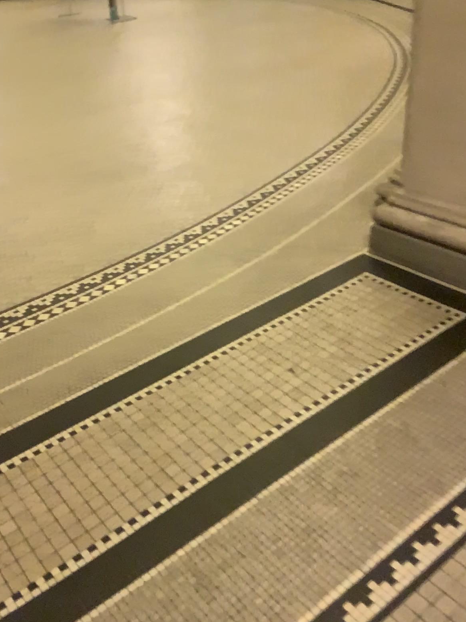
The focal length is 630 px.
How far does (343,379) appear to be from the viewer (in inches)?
81.3

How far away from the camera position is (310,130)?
441cm

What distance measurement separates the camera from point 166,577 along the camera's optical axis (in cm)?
148

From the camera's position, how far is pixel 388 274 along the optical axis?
2.65m

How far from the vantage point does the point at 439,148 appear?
2.44 metres

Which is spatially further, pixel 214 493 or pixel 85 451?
pixel 85 451

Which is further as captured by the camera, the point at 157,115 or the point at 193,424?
the point at 157,115

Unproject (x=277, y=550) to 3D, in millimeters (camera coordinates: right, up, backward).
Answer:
(107, -578, -1522)

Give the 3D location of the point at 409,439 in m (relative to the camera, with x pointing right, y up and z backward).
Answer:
(0.50, -0.37, -1.81)

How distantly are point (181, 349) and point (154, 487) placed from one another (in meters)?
0.65

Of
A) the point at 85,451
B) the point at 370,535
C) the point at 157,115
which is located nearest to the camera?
the point at 370,535

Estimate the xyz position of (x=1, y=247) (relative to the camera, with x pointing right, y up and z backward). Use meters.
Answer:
(-1.16, 0.32, -3.13)

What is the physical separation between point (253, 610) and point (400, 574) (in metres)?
0.35

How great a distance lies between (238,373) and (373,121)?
9.80 feet

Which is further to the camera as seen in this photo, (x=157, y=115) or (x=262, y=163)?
(x=157, y=115)

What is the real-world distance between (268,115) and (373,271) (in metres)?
2.50

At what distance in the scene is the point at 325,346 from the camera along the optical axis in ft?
7.32

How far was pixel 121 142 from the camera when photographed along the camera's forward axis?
14.7 ft

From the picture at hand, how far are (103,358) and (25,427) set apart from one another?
0.40 metres

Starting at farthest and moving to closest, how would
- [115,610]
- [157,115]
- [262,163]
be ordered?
1. [157,115]
2. [262,163]
3. [115,610]

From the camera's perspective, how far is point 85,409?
79.3 inches

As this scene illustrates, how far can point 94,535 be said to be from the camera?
159 centimetres

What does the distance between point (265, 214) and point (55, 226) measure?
1.11 meters
